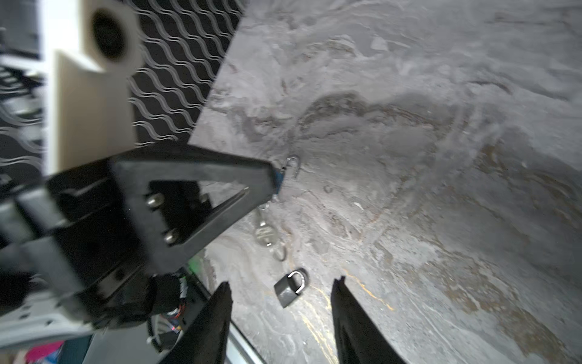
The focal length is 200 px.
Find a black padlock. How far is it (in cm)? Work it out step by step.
Position in the image: (288, 291)
Edges: (278, 298), (303, 275)
Apparent size = sqrt((303 - 278)**2 + (298 - 275)**2) = 34 px
Physical size ~ 4.6 cm
Depth = focal length * physical size / apparent size = 200 * 4.6 / 34 = 27.1 cm
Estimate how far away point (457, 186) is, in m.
0.22
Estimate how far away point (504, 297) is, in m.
0.18
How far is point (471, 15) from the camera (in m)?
0.26
